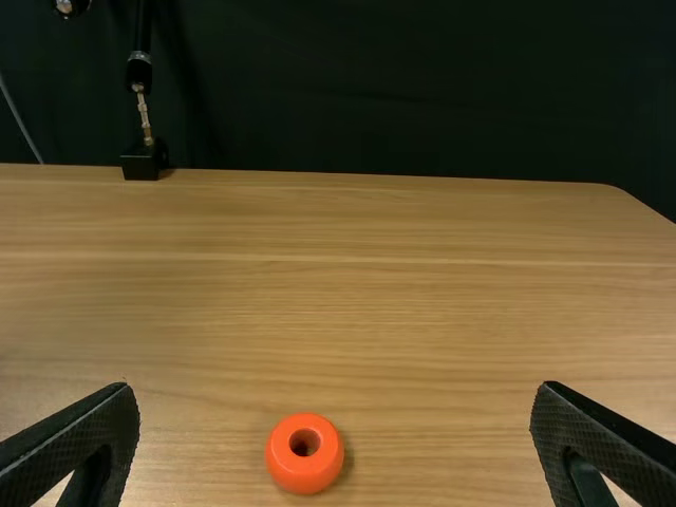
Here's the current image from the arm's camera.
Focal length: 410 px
In three-dimensional space, how far apart are the surface at (568, 369) and the surface at (505, 211) (inches)? -> I get 10.6 in.
If I'm looking through this camera, how far away is the surface at (251, 117) (inches)? -> 25.9 in from the camera.
By what amount is the surface at (231, 147) deeper than the surface at (505, 211) (inches)? -> 5.9 in more distance.
The surface at (266, 260) is it farther from camera than the surface at (586, 177)? Answer yes or no. -> no
Which is farther away in this picture, the surface at (624, 157) or the surface at (568, 369)? -> Looks like the surface at (624, 157).
Measure the straight-line distance from the surface at (586, 177) to the surface at (231, 147). Use inches. -> About 23.8 in, straight-line.
